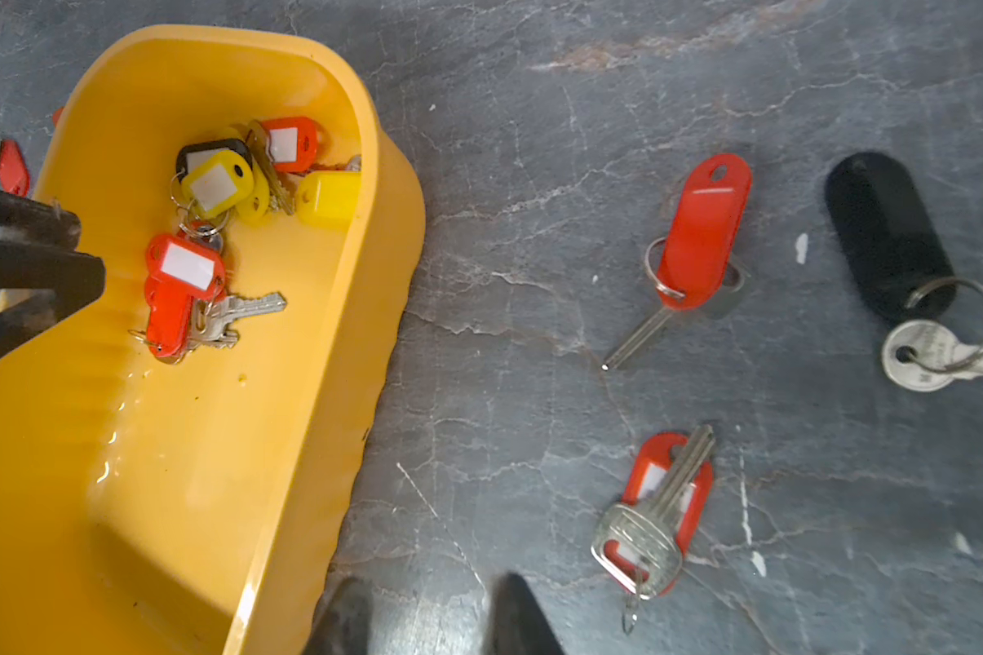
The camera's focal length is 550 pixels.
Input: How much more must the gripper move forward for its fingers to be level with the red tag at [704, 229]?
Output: 0.097 metres.
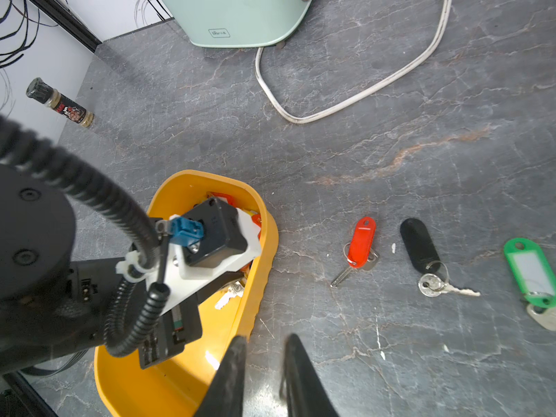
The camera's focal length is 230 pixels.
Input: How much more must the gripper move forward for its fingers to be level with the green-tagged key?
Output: 0.079 metres.
